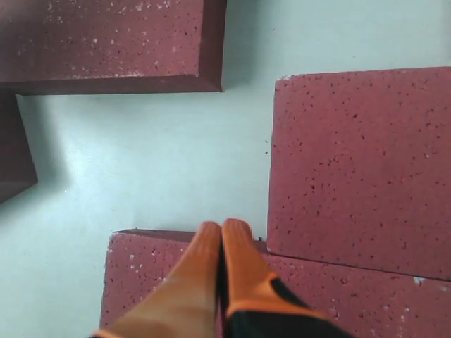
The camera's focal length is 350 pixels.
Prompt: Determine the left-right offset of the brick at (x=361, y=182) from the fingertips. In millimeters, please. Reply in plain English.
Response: I need to move sideways to line up with the brick at (x=361, y=182), and the move is 83 mm to the right.

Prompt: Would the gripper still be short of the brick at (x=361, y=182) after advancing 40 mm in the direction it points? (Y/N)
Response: Y.

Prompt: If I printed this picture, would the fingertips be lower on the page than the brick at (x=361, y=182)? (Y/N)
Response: Y.

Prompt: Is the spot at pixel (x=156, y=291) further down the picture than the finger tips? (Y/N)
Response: Y.

